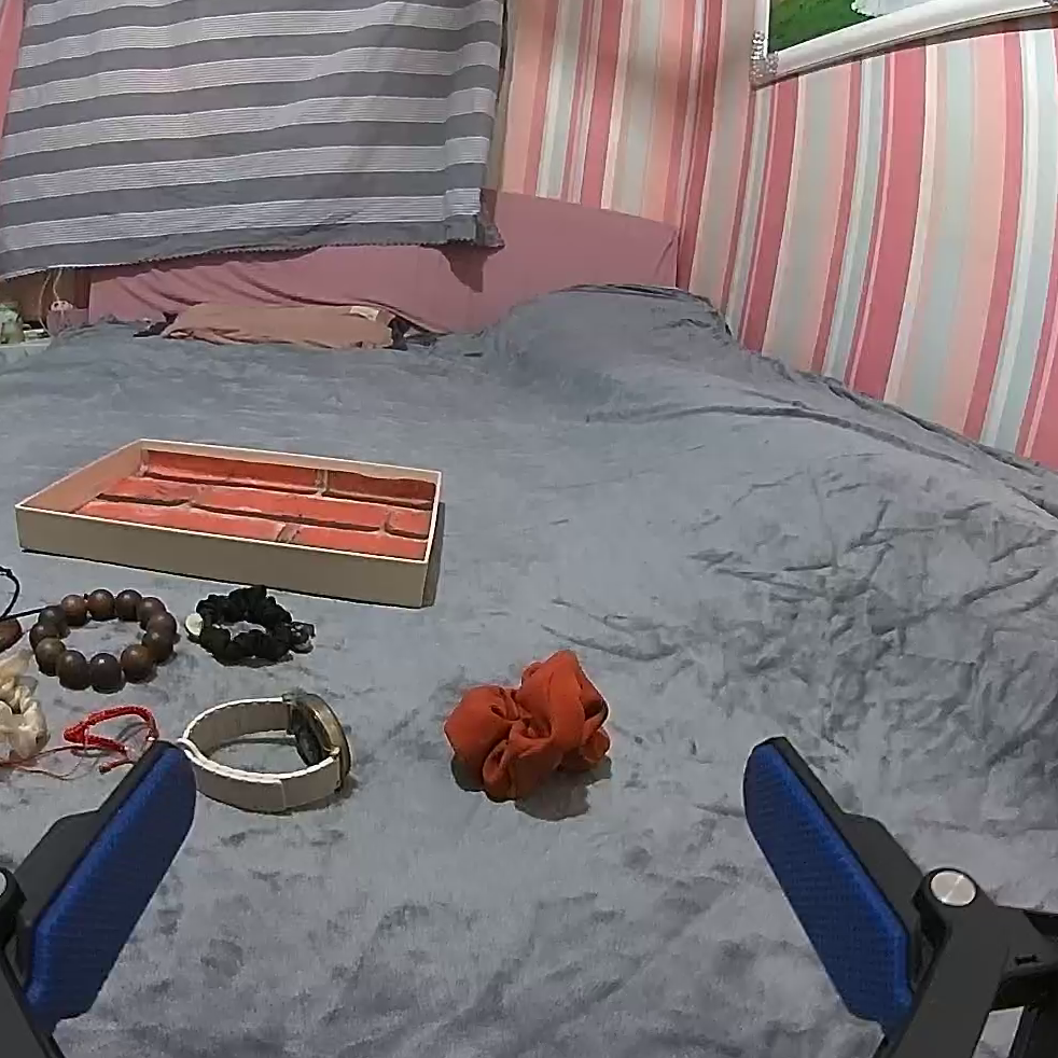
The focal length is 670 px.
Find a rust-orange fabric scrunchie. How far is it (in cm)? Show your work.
Location: (529, 722)
Edge pixels: (508, 687), (550, 784)
Size in pixels = √((550 - 508)² + (784 - 687)²) = 106 px
Physical size ≈ 5.1 cm
Distance = focal length · physical size / size in pixels = 670 · 5.1 / 106 = 32.2 cm
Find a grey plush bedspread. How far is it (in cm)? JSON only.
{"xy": [680, 846], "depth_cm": 27.2}
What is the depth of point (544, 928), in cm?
22.9
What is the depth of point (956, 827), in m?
0.273
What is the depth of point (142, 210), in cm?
176.3
